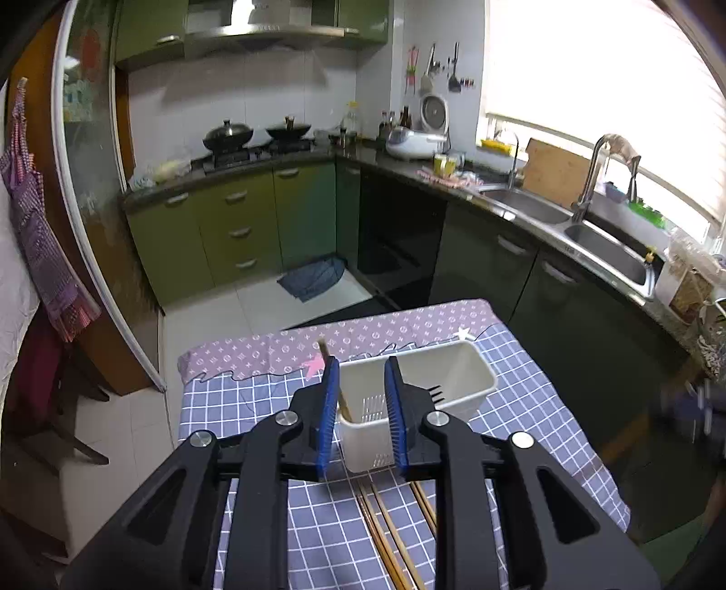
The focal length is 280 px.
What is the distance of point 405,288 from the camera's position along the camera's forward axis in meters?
1.42

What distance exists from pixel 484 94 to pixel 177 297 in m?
2.18

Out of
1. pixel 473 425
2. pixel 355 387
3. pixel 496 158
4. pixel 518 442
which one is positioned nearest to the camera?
pixel 518 442

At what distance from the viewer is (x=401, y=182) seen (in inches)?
45.48

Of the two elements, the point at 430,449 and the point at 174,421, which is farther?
the point at 174,421

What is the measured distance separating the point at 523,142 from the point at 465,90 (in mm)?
456

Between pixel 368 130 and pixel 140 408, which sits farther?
pixel 368 130

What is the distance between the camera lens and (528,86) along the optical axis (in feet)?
2.98

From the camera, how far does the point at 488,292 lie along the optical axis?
0.95 meters

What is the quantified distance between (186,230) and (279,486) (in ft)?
5.31

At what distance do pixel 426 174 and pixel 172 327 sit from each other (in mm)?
1649

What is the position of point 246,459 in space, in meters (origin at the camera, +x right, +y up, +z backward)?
(-0.030, -0.043, -0.060)

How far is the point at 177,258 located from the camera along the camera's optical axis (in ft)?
4.45

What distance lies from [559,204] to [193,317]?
6.812ft

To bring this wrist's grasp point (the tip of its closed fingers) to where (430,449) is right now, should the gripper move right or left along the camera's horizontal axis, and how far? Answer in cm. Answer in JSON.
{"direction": "right", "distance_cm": 2.0}

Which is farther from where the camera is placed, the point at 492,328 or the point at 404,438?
the point at 492,328

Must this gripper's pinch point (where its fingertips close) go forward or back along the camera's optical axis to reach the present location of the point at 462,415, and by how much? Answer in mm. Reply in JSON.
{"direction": "forward", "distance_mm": 106}

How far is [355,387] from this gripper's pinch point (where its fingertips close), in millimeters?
135

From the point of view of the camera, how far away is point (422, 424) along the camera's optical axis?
77mm

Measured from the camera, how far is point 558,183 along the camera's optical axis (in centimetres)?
95.5

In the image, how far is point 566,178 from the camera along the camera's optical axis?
91.7 centimetres

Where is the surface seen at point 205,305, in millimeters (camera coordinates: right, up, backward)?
(-1005, -53, -1611)

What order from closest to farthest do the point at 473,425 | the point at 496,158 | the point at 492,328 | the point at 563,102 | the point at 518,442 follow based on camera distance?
the point at 518,442 < the point at 473,425 < the point at 492,328 < the point at 563,102 < the point at 496,158

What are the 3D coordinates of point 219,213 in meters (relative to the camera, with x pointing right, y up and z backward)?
(-0.784, 0.467, -1.366)

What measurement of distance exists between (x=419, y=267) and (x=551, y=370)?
0.73 m

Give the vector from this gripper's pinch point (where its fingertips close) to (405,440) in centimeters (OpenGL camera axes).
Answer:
(1.3, -0.7, 5.7)

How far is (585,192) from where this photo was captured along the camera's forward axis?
0.79 m
